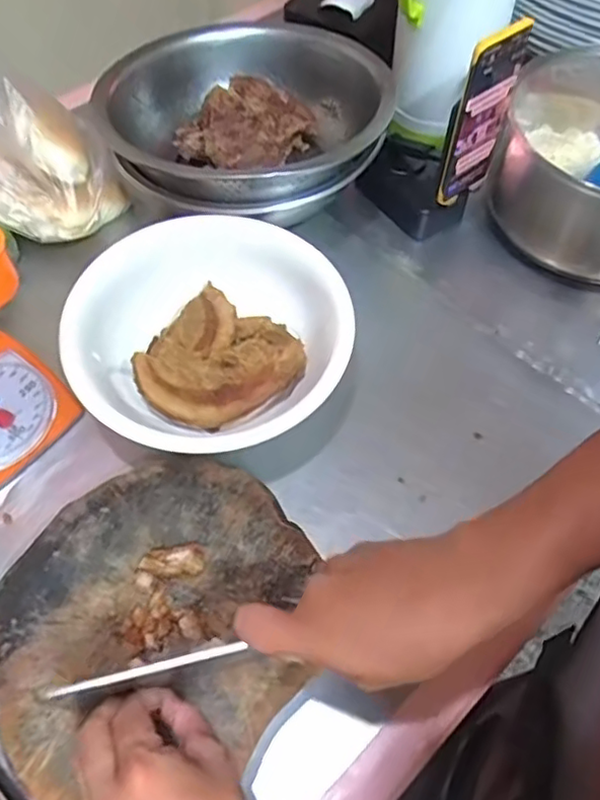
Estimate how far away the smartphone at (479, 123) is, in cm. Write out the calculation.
Opposite edges: (512, 22), (450, 205)
Real size across the line of sight ≈ 18.5 cm
Size in pixels = √((512 - 450)² + (205 - 22)²) = 193 px
Focal length ≈ 620 px
Depth = focal length · real size / size in pixels = 620 · 18.5 / 193 = 59.4 cm
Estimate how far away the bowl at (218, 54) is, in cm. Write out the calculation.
Opposite edges: (88, 102), (395, 102)
Real size across the line of sight ≈ 34.2 cm
Size in pixels = 395 - 88 = 307 px
Depth = focal length · real size / size in pixels = 620 · 34.2 / 307 = 69.1 cm
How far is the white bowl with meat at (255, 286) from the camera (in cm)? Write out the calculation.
Opposite edges: (57, 336), (354, 336)
Real size across the line of sight ≈ 27.1 cm
Size in pixels = 354 - 57 = 297 px
Depth = focal length · real size / size in pixels = 620 · 27.1 / 297 = 56.6 cm
